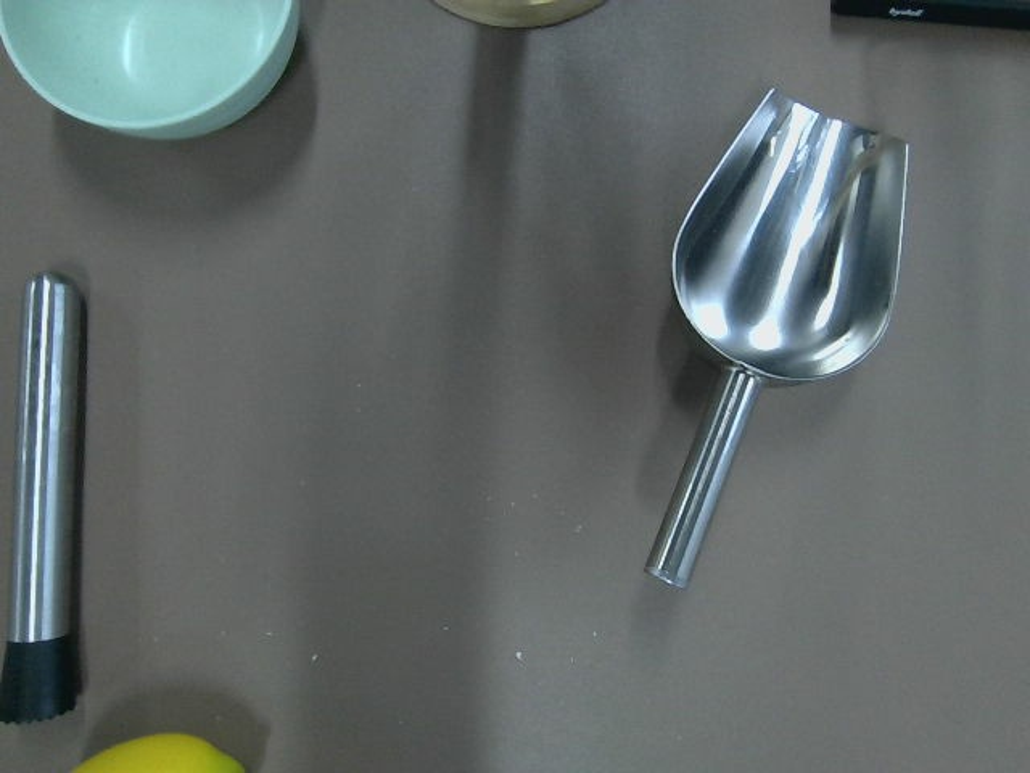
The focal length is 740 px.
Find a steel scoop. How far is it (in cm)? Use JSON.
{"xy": [771, 290], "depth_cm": 33.7}
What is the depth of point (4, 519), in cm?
36.7
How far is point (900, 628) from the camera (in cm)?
34.6
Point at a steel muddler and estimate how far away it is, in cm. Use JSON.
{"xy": [44, 485], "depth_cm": 35.1}
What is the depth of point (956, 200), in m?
0.360
